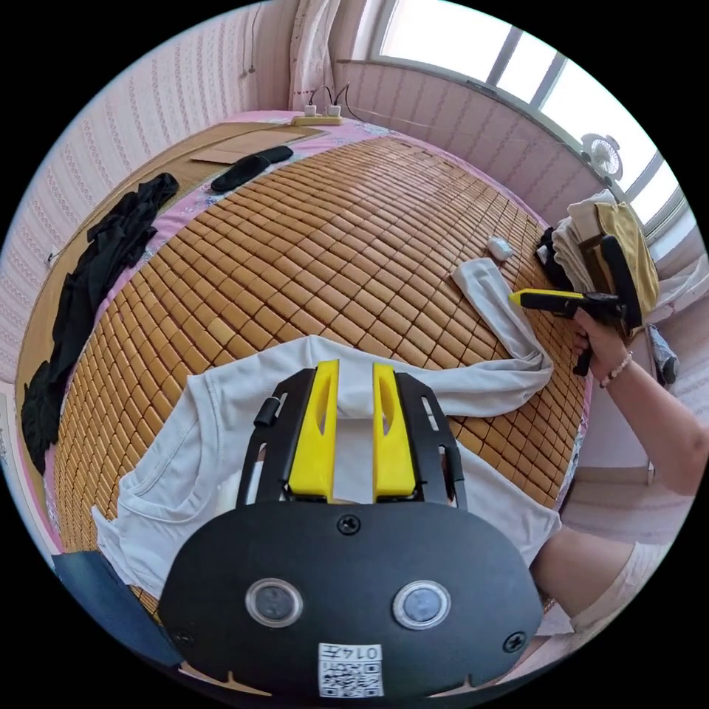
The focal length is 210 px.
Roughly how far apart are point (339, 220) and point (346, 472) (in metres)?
0.409

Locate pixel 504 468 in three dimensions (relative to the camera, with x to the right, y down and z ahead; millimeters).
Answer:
(226, 162, 249)

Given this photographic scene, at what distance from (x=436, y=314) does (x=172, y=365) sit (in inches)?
15.95

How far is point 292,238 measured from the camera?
0.313 metres

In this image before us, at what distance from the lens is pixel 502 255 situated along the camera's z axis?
35.9 centimetres

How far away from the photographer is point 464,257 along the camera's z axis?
35.5cm

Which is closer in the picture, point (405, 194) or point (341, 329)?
point (341, 329)

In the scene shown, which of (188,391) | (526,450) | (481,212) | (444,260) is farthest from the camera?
(481,212)

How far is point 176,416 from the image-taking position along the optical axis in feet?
0.666

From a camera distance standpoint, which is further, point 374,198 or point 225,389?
point 374,198

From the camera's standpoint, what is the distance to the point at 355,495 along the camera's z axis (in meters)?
0.212

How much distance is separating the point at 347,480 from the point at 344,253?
327 millimetres

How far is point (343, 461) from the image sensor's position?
0.222 m

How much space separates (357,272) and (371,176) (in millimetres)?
352

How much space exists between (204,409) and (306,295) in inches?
8.03

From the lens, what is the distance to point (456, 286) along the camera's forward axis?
0.328 metres

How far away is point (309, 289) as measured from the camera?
28.9cm

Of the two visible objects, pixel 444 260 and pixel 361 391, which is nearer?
pixel 361 391

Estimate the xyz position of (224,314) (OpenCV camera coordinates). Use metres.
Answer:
(-0.194, -0.071, 0.263)

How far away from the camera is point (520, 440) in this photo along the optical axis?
26.6cm

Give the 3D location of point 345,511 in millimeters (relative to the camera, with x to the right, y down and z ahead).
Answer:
(-4, 41, 50)

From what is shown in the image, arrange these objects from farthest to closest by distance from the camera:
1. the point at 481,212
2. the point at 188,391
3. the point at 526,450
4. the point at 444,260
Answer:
1. the point at 481,212
2. the point at 444,260
3. the point at 526,450
4. the point at 188,391

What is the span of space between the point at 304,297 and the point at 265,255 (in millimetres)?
113
